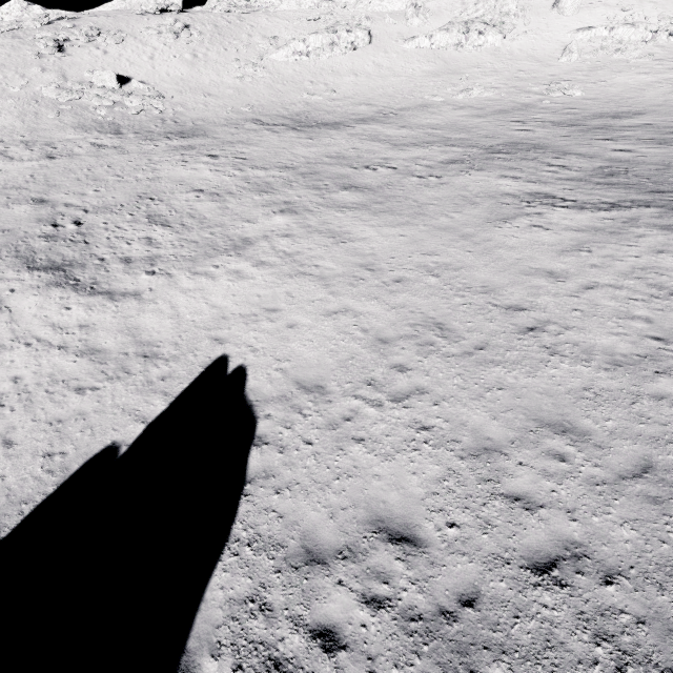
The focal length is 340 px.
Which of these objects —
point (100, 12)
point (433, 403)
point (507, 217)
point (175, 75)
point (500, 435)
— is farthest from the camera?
point (100, 12)

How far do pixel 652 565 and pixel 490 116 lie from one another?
109 ft

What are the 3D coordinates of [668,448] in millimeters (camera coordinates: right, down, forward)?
(6513, 2198, 6605)

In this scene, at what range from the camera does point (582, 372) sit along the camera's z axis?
8219 millimetres

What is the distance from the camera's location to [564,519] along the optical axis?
6.03m

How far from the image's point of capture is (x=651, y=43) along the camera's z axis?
34.8 m

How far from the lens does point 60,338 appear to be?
11.5 metres

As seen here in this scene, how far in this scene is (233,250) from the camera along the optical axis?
48.3 ft

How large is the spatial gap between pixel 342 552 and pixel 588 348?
307 inches

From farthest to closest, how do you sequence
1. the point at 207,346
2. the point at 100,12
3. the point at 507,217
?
the point at 100,12 > the point at 507,217 > the point at 207,346

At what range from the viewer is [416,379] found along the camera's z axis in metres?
8.91

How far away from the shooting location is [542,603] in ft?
17.2

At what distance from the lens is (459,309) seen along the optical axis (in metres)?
10.7

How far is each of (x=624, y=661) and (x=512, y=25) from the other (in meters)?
56.4

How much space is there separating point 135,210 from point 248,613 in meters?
18.5

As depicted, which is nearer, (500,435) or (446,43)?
(500,435)

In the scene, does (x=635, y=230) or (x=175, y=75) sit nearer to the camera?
(x=635, y=230)

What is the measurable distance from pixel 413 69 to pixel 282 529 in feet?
154

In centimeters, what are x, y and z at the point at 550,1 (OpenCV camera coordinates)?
(2651, -4149, 4169)

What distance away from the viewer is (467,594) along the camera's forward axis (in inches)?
217

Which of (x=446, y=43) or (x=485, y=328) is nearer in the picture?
(x=485, y=328)

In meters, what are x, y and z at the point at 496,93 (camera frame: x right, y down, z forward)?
(15.70, -23.83, 32.94)

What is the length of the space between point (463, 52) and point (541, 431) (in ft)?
159
